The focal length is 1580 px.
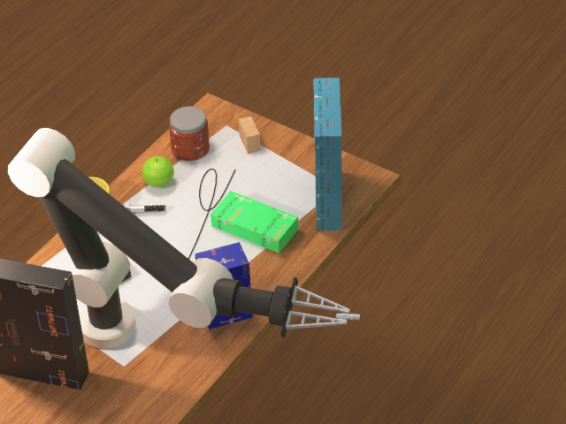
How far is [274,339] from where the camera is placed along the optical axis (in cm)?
437.8

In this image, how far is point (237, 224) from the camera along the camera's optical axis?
11.373 ft

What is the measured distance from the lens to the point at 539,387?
4234 millimetres

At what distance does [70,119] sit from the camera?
5.060 meters

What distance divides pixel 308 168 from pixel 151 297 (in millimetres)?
519

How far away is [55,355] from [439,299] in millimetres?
1603

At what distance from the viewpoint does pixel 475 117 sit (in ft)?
16.453

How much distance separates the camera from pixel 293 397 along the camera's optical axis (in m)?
4.233

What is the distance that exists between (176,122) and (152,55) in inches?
67.01

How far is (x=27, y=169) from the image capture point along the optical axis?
9.781 feet

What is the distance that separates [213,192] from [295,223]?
0.229 metres

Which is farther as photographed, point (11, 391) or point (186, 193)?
point (186, 193)

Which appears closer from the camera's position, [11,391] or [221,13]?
[11,391]

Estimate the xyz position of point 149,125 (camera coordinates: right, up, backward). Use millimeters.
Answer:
(-426, 274, -5029)

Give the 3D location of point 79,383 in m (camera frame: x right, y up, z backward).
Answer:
(-0.410, -0.346, -3.183)

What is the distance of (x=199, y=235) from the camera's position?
3497 mm

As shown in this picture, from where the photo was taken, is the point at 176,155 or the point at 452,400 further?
the point at 452,400
